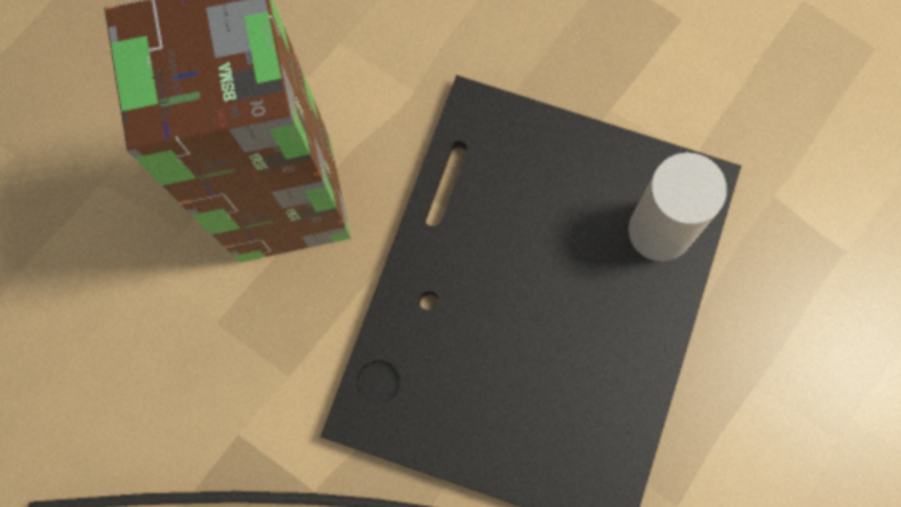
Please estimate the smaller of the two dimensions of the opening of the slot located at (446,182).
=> About 0.008 meters.
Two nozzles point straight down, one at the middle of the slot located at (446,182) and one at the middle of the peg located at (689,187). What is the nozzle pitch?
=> About 0.105 meters.
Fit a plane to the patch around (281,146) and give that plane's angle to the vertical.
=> About 0°.
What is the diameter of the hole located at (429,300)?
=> About 0.009 meters.
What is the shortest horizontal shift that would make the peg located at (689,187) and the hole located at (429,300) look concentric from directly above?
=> About 0.116 meters.
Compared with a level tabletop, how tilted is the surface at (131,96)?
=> About 0°.
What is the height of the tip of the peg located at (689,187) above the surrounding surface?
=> About 0.056 meters.
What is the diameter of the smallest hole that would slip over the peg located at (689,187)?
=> About 0.031 meters.
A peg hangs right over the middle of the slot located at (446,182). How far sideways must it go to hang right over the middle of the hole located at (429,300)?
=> About 0.059 meters.
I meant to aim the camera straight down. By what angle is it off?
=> About 17°.
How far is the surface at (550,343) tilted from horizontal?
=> About 0°.
